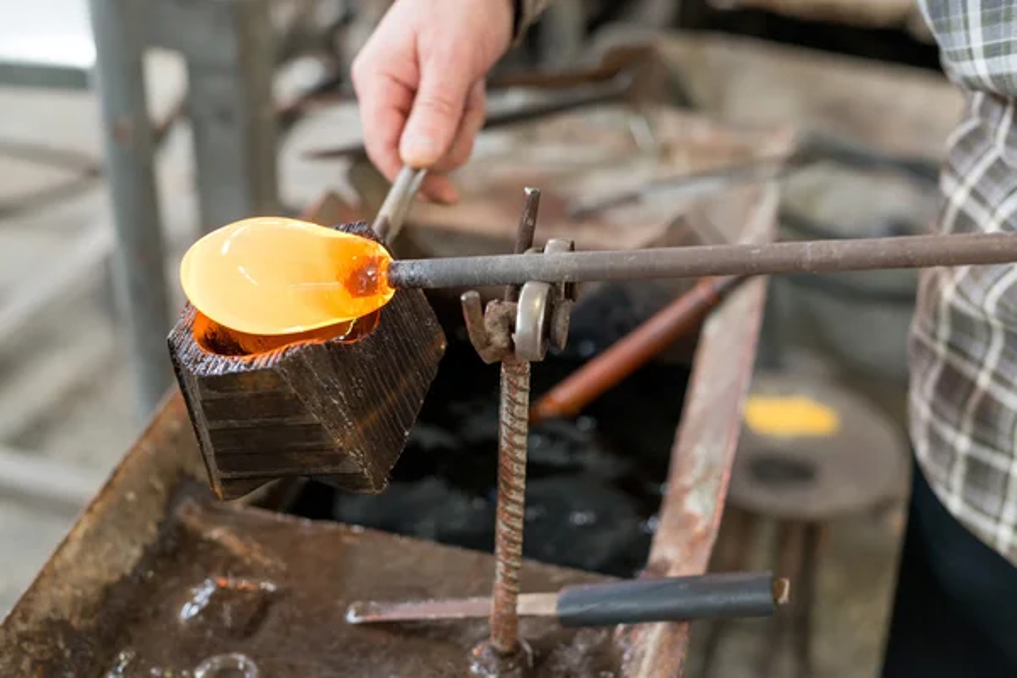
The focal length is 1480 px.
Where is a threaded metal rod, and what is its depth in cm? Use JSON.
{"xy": [511, 504], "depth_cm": 94.8}
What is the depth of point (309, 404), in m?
0.851
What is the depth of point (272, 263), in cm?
86.8
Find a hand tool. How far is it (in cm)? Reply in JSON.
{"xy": [607, 602], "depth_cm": 100.7}
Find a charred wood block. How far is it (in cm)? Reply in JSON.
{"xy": [309, 394], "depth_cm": 85.0}
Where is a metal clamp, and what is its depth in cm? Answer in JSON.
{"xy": [522, 317], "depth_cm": 84.0}
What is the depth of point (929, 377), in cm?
118.6
